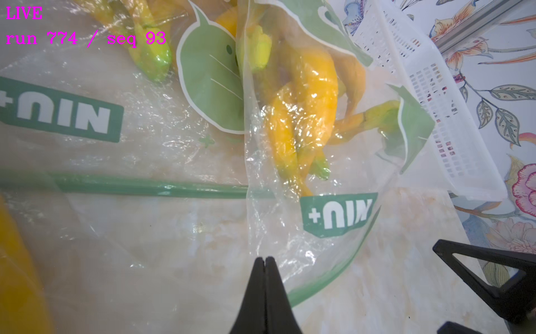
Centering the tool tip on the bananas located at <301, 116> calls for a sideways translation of 30 mm to the right.
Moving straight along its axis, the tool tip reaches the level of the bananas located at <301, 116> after 92 mm.
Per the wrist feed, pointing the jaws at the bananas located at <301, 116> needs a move up.
